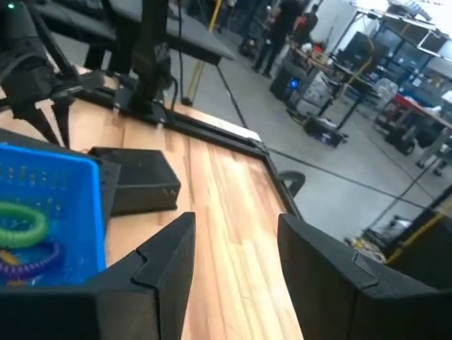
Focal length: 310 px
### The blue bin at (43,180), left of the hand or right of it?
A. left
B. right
A. left

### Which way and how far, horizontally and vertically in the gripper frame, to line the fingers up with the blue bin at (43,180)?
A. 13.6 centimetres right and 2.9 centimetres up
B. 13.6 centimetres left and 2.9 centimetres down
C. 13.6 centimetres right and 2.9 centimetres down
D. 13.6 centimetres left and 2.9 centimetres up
B. 13.6 centimetres left and 2.9 centimetres down

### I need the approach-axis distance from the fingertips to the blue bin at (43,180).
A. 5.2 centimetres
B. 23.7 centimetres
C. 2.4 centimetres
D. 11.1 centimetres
D. 11.1 centimetres

